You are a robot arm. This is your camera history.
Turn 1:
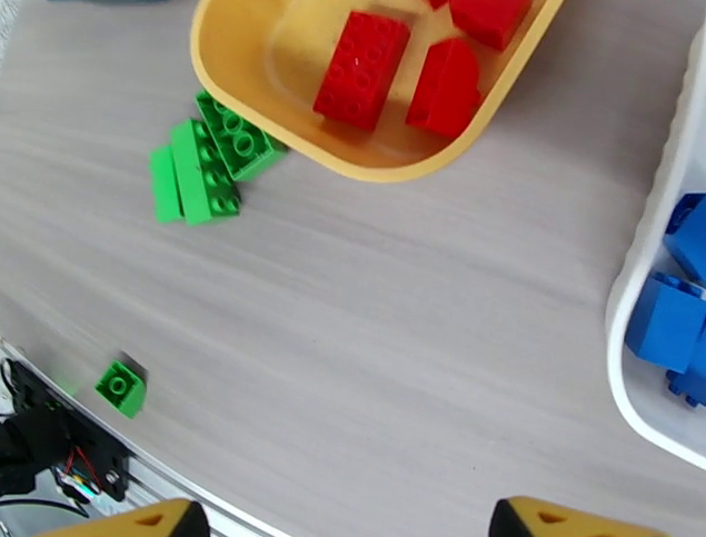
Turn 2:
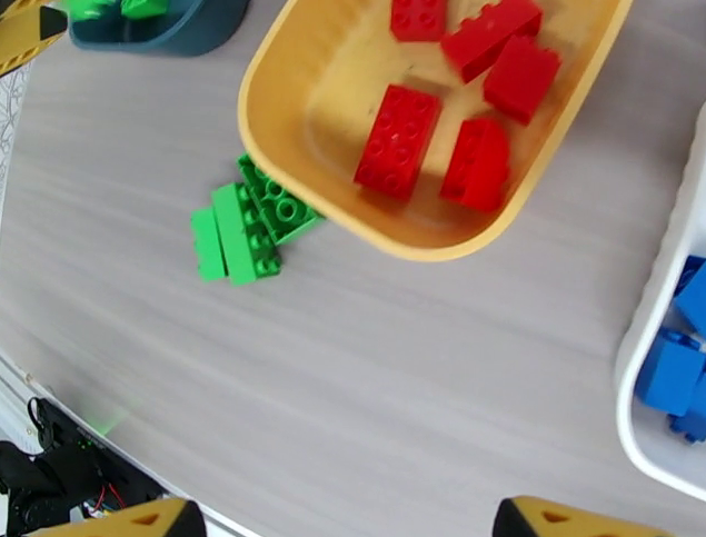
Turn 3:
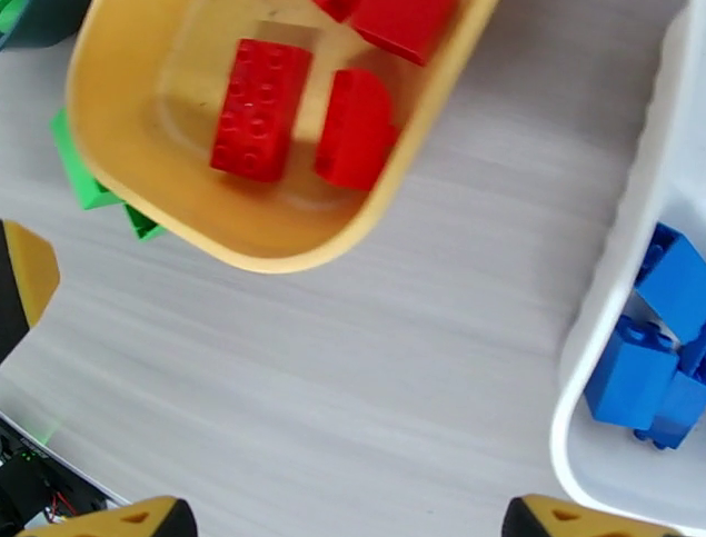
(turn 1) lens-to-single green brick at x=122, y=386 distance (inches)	13.1
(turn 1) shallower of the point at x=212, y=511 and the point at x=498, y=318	point at x=498, y=318
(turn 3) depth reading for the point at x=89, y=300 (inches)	11.2
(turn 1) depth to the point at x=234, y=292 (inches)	11.8
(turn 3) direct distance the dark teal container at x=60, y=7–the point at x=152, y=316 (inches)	8.1
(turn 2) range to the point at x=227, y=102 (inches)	12.7
